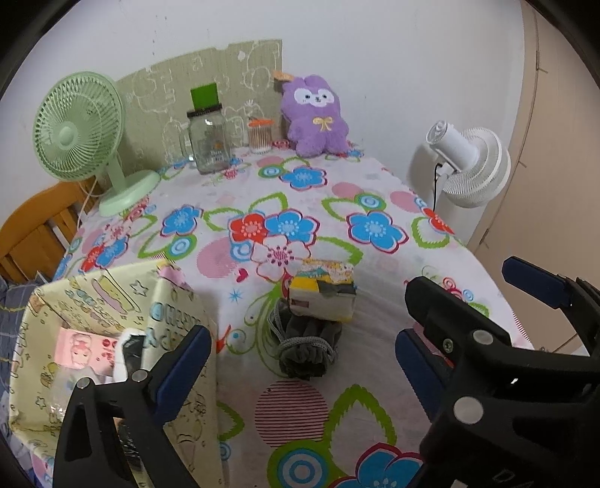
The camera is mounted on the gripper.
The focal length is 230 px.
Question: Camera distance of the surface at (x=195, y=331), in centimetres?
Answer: 10.2 centimetres

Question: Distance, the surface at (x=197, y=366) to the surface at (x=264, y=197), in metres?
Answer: 0.296 metres

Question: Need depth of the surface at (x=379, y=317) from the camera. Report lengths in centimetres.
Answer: 20.5 centimetres

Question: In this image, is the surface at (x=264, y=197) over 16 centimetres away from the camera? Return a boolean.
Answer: true

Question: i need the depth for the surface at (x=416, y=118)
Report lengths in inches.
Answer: 22.4 inches

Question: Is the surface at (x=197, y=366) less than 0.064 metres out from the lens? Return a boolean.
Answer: false

